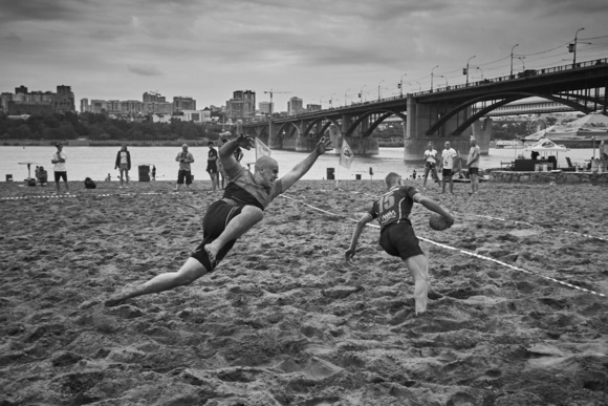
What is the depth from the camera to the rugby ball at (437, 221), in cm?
556.2
